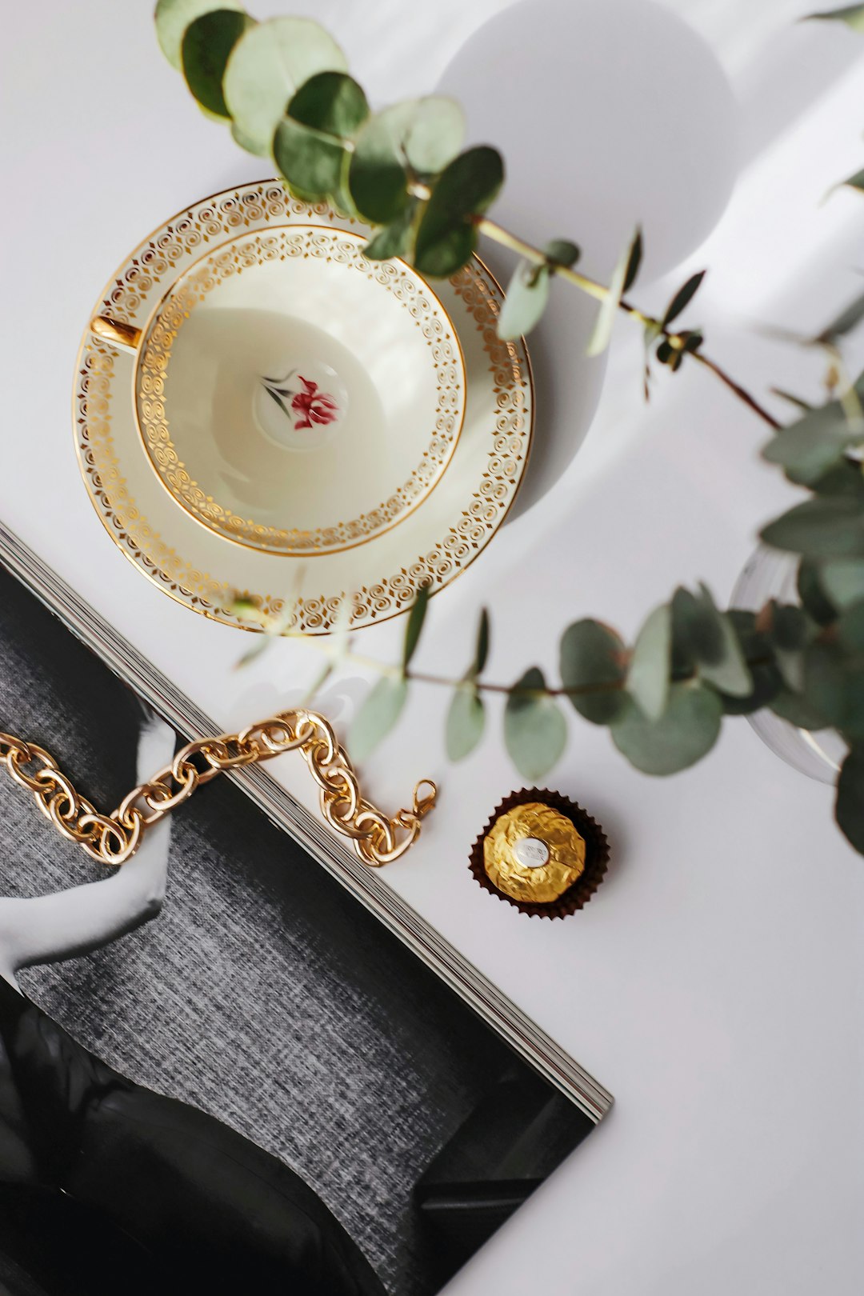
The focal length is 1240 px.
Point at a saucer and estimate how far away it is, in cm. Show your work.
Position in the image: (330, 569)
Edge pixels: (78, 371), (510, 507)
Apparent span = sqrt((510 - 78)^2 + (507 - 371)^2) = 453 px
Actual span ≈ 13.9 cm
Distance from the camera = focal length * actual span / apparent span = 1240 * 13.9 / 453 = 38.0 cm
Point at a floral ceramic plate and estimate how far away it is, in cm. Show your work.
Position in the image: (295, 415)
Edge pixels: (86, 334), (514, 497)
Apparent span = sqrt((514 - 86)^2 + (497 - 334)^2) = 458 px
Actual span ≈ 14.2 cm
Distance from the camera = focal length * actual span / apparent span = 1240 * 14.2 / 458 = 38.4 cm
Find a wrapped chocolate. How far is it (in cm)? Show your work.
Position in the image: (541, 853)
Edge pixels: (478, 838), (605, 871)
Apparent span = sqrt((605 - 478)^2 + (871 - 838)^2) = 131 px
Actual span ≈ 4.0 cm
Distance from the camera = focal length * actual span / apparent span = 1240 * 4.0 / 131 = 37.9 cm
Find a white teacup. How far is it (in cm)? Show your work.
Position in the image: (295, 389)
Edge pixels: (94, 332), (459, 433)
Apparent span = sqrt((459 - 94)^2 + (433 - 332)^2) = 379 px
Actual span ≈ 11.9 cm
Distance from the camera = focal length * actual span / apparent span = 1240 * 11.9 / 379 = 38.9 cm
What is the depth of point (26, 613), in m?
0.412
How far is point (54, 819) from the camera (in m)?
0.403
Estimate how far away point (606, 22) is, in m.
0.375
